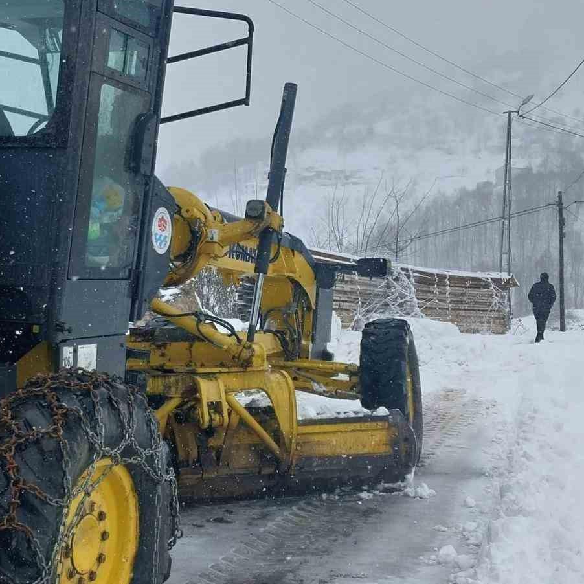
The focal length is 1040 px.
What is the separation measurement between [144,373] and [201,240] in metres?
0.96

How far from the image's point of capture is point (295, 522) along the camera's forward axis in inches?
266

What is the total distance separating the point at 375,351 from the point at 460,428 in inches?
93.0

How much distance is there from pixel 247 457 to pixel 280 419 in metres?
0.34

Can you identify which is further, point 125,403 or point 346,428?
point 346,428

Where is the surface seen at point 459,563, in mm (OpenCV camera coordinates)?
(915, 1490, 5774)

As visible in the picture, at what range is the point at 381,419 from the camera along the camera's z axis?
742cm

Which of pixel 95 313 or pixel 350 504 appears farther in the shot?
pixel 350 504

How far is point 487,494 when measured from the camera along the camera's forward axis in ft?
24.7

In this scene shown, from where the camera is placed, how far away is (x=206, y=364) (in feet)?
24.4

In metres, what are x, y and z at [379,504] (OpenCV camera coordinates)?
(0.60, 1.48, 7.31)

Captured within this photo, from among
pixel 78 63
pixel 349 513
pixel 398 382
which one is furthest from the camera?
pixel 398 382

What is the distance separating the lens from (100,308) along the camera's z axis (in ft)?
15.5

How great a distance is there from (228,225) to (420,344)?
41.2 feet

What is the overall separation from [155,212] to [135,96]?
70 centimetres

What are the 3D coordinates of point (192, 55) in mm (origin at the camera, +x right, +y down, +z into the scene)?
(-480, -1142, 4973)

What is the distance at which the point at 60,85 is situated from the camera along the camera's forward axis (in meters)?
4.29

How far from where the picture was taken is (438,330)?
21847 millimetres

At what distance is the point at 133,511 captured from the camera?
4.15 metres

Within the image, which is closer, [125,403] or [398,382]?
[125,403]

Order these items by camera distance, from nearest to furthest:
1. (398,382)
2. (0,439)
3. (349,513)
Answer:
(0,439) < (349,513) < (398,382)

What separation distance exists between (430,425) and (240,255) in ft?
11.1

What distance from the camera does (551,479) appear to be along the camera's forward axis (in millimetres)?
7479
